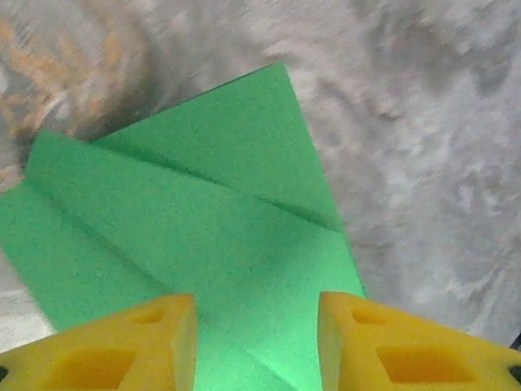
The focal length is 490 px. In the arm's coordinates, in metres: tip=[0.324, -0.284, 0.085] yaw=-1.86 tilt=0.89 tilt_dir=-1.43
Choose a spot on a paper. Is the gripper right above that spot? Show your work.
Paper: pixel (202, 199)
Spot straight below the gripper: (100, 253)
Error right in the image ≈ 0.023 m
Error up in the image ≈ 0.012 m
Image right, in the arm's axes = (cos(yaw), sin(yaw)) = (cos(-1.86), sin(-1.86)) = (-0.285, -0.958)
Image up, in the arm's axes = (-sin(yaw), cos(yaw)) = (0.958, -0.285)
Move = error right × image right + error up × image up = 0.023 × (-0.285, -0.958) + 0.012 × (0.958, -0.285) = (0.005, -0.025) m
Goal = tip + move = (0.324, -0.284) + (0.005, -0.025) = (0.329, -0.309) m
Length of the move = √(0.005² + (-0.025)²) = 0.025 m
Lined up (within 0.02 m)? 0.025 ≥ 0.02, so no
